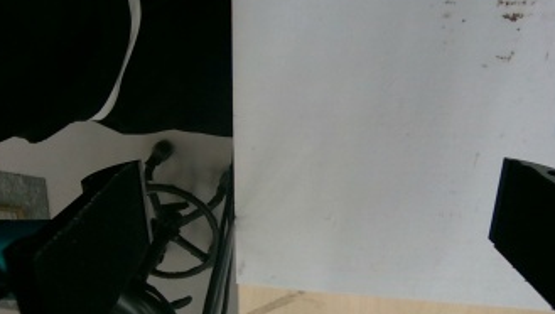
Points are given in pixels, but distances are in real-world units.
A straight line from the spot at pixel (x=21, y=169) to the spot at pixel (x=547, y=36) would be 1.39 metres long.
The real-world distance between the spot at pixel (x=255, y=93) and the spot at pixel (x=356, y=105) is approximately 0.10 metres.
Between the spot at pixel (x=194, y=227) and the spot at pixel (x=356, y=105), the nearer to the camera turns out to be the spot at pixel (x=356, y=105).
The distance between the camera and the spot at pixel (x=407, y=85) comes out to 0.33 metres.
